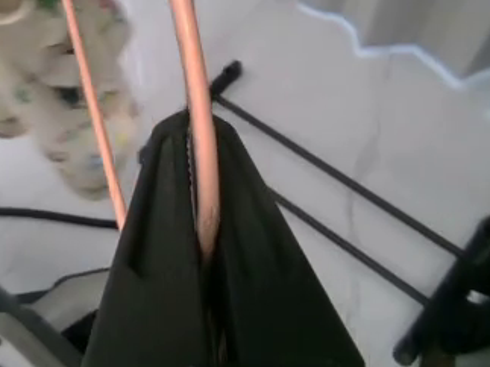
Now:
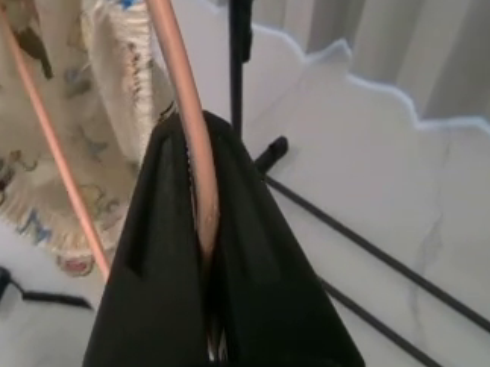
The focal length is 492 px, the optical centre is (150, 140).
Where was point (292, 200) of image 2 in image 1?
[247, 122]
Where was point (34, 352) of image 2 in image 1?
[3, 261]
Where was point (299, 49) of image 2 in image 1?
out of view
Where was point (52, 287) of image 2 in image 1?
[20, 203]
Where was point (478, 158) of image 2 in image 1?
[414, 79]
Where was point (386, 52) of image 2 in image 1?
out of view
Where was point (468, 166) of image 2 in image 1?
[405, 86]
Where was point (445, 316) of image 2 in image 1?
[376, 216]
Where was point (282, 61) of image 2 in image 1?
out of view
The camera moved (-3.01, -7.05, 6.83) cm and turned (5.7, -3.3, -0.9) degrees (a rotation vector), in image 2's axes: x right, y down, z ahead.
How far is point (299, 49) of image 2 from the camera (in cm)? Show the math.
In image 1: out of view, so can't triangulate
Estimated depth ≈ 150.3 cm
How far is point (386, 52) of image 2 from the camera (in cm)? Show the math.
In image 1: out of view, so can't triangulate
Estimated depth ≈ 130.1 cm
